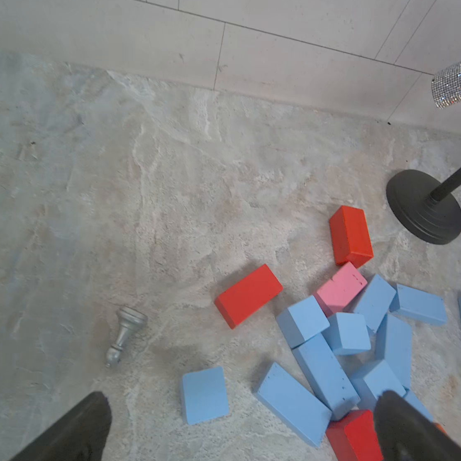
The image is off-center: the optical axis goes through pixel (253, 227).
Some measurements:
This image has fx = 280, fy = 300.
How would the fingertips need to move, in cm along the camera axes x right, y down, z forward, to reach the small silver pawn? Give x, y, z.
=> (-8.8, 1.4, 11.2)
